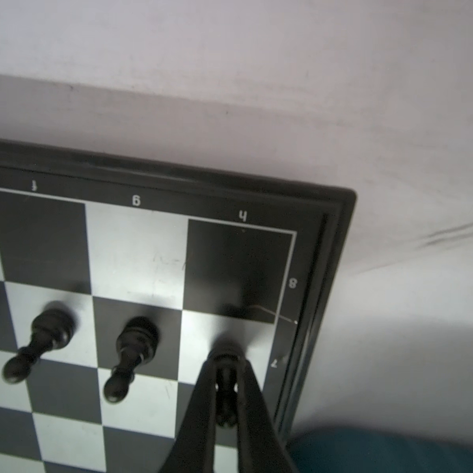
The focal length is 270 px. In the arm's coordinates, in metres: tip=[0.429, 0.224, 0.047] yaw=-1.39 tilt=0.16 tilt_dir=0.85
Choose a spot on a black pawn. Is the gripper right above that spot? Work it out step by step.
Black pawn: pixel (226, 389)
Spot straight below the gripper: (220, 375)
Offset right in the image ~ 0.003 m
Offset up in the image ~ 0.000 m
Image right, in the arm's axes = (cos(yaw), sin(yaw)) = (cos(-1.39), sin(-1.39)) = (0.180, -0.984)
Image up, in the arm's axes = (-sin(yaw), cos(yaw)) = (0.984, 0.180)
Move = offset right * image right + offset up * image up = 0.003 * (0.180, -0.984) + 0.000 * (0.984, 0.180) = (0.001, -0.003) m
Target = tip + move = (0.429, 0.224) + (0.001, -0.003) = (0.430, 0.221) m
Distance to move = sqrt(0.001**2 + (-0.003)**2) = 0.003 m
Lined up (within 0.02 m)? 0.003 < 0.02, so yes
